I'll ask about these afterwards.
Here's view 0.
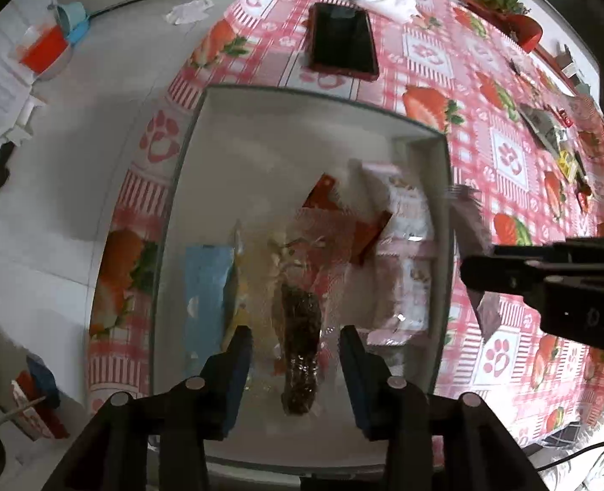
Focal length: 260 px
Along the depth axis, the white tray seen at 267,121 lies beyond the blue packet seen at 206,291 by 3.9 centimeters.
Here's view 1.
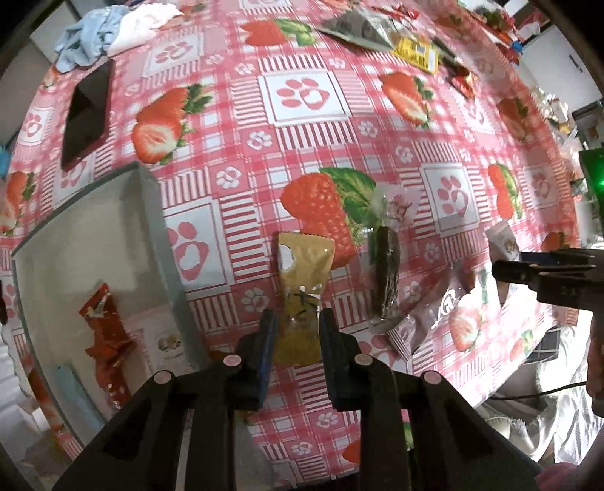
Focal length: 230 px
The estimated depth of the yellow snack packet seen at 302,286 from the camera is 16.1 centimeters.
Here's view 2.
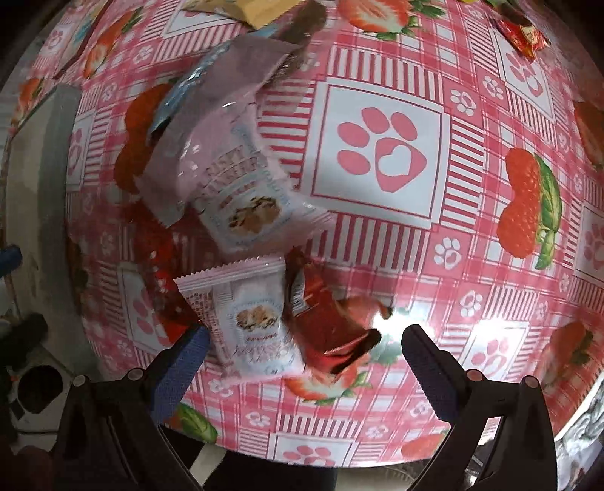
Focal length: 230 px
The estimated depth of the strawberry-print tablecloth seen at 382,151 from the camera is 9.4 centimeters.
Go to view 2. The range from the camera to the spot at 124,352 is 14.0 centimeters.
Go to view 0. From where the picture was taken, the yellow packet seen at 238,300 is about 17.3 centimeters away.
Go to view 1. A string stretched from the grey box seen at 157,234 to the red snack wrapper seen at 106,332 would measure 9.0 centimeters.
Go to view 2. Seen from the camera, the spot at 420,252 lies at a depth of 10.2 centimeters.
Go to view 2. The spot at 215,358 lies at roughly 12.8 centimeters from the camera.
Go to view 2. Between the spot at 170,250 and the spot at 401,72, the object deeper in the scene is the spot at 170,250.
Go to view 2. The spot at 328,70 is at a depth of 8.7 centimeters.
